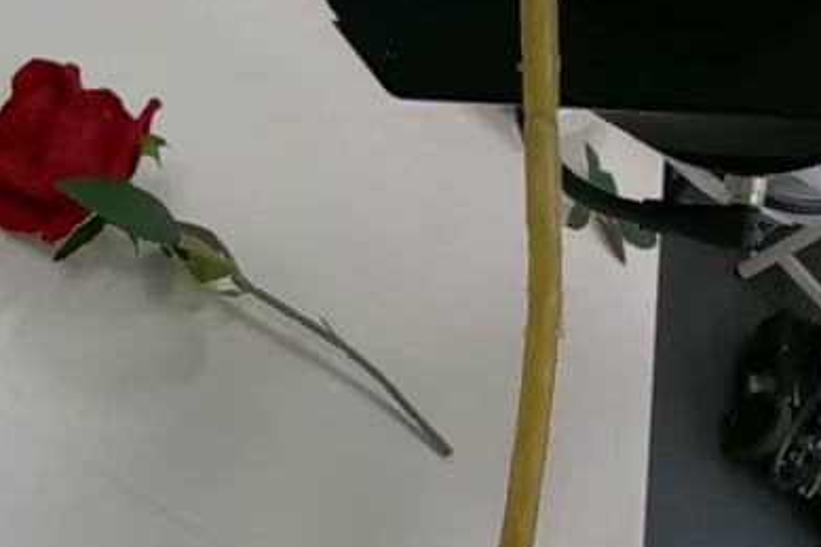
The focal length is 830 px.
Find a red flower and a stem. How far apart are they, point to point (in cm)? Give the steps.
Red flower: pixel (47, 125), depth: about 36.7 cm
Stem: pixel (323, 330), depth: about 48.4 cm
Gap across the image: about 14.2 cm
Depth gap = 48.4 - 36.7 = 11.7 cm
Straight-line distance = sqrt(gap across the image^2 + depth gap^2) = sqrt(14.2^2 + 11.7^2) = 18.4 cm
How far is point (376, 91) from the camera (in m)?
0.65
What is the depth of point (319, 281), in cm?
51.0
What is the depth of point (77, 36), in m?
0.47
